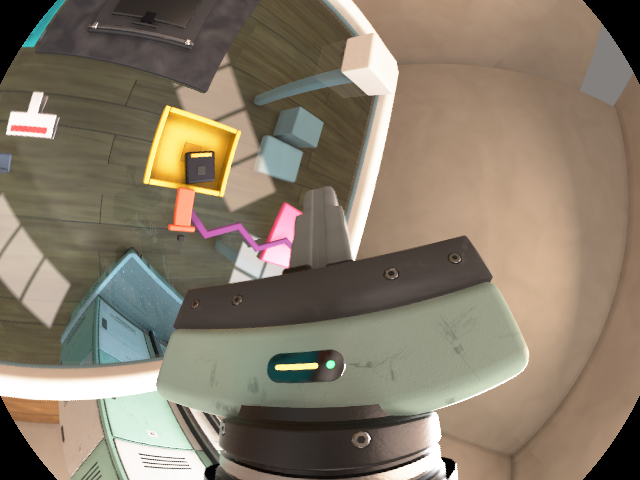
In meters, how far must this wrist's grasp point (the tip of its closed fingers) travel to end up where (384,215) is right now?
1.786

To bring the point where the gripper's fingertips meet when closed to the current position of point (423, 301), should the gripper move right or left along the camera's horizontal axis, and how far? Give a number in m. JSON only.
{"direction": "right", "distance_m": 0.026}

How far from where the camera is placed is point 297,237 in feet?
0.349

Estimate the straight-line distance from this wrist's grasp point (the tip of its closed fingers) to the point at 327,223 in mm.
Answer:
47

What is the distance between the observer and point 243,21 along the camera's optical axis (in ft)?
0.706

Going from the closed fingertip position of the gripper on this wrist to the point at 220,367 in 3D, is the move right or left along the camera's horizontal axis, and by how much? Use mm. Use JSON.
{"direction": "left", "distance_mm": 29}

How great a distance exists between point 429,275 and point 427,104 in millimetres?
2209

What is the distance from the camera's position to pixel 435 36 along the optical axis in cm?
118.8

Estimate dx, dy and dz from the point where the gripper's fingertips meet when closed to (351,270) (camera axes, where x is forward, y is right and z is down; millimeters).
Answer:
(-86, 8, 37)

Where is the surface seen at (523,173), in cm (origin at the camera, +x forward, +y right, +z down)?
(106.8, 157.5, -51.5)

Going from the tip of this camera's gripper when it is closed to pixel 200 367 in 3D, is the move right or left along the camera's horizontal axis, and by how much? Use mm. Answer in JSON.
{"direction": "left", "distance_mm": 37}

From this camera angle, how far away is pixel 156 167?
0.751ft

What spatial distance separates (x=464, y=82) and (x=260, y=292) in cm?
238.2

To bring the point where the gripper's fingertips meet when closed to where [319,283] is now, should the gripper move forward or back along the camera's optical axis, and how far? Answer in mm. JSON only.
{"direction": "back", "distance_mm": 86}

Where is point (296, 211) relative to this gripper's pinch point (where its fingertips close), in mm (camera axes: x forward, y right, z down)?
(309, -52, -33)

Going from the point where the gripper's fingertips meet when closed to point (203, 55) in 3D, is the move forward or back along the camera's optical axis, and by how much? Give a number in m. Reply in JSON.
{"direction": "forward", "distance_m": 0.055}

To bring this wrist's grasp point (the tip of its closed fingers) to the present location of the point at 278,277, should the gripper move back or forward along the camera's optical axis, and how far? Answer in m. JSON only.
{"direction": "back", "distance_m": 0.080}

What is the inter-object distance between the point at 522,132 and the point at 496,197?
664 mm

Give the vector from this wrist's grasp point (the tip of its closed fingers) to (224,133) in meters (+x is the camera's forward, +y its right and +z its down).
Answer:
(0.142, -0.155, -0.143)

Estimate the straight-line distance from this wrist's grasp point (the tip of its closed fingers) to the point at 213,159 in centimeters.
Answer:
23.0
